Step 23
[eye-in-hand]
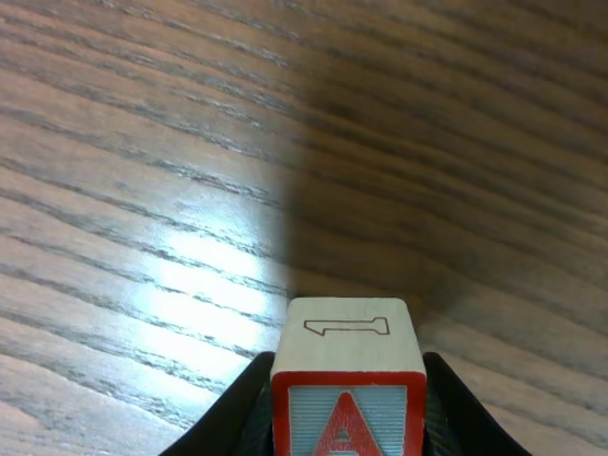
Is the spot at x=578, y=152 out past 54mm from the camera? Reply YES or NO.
YES

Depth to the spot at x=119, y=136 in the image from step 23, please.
98mm

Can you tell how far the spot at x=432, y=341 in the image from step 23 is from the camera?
107mm

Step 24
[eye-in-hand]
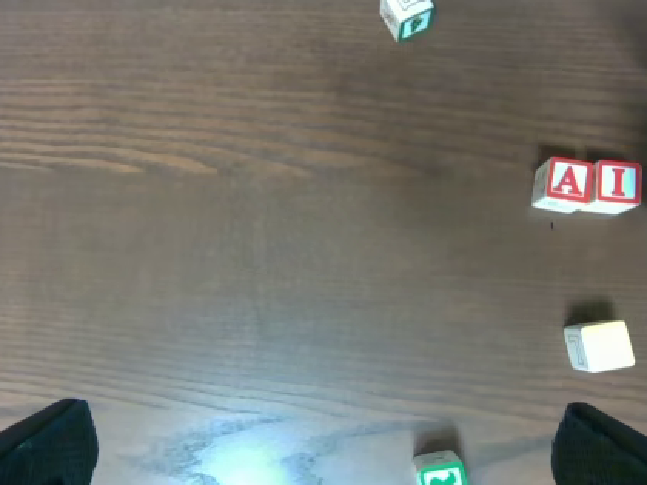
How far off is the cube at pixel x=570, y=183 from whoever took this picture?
346mm

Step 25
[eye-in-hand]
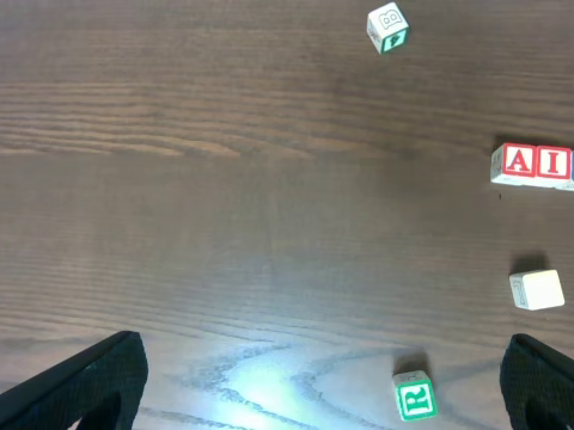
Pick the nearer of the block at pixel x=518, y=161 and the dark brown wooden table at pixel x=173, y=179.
The block

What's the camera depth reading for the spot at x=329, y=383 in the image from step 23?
74mm

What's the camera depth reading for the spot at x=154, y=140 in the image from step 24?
401mm

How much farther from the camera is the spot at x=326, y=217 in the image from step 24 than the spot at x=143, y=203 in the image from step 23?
280mm

